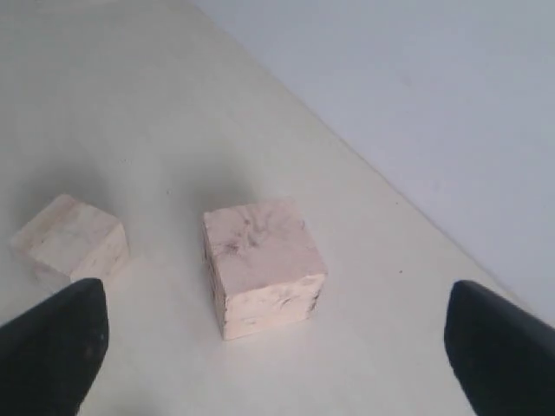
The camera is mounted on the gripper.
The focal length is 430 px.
How far off is the largest cube at [261, 252] from the surface at [154, 211]? A rough figure will do.
17 centimetres.

Which one is more distant from the lens: the largest cube at [261, 252] or the surface at [281, 152]?
The surface at [281, 152].

Work out how far the surface at [540, 84] is from the camera's viewpoint. A rough figure will do.
32 centimetres.

